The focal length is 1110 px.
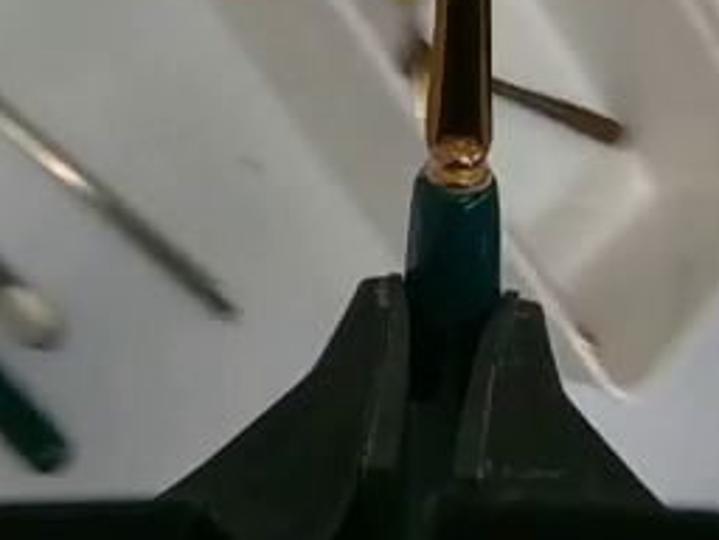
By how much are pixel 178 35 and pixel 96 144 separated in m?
0.051

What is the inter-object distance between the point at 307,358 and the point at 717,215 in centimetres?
18.6

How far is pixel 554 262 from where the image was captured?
47.4 cm

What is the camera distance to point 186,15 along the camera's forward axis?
0.411 metres

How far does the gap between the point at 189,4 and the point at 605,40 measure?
6.92 inches

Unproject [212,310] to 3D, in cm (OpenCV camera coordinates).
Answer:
(-5.2, 1.4, 40.8)

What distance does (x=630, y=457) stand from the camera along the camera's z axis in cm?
48.6

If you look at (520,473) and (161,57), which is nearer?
(520,473)

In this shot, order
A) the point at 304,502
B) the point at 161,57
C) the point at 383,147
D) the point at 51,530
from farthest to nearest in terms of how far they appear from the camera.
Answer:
the point at 161,57
the point at 383,147
the point at 304,502
the point at 51,530

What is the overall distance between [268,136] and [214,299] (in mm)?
65

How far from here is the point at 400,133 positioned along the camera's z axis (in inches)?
14.10

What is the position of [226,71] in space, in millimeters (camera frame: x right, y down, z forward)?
(-49, -74, 416)

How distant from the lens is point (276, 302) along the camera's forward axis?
419 mm

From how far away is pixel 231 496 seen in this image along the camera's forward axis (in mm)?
83

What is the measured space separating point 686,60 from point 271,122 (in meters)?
0.170

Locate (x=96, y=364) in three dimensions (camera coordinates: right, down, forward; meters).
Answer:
(-0.088, 0.031, 0.390)

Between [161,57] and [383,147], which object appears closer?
[383,147]

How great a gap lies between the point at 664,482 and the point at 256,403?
198 mm

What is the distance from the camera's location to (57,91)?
390mm

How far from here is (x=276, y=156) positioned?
0.423 meters

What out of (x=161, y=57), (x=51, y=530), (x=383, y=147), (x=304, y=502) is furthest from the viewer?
(x=161, y=57)

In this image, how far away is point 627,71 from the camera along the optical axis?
466 millimetres
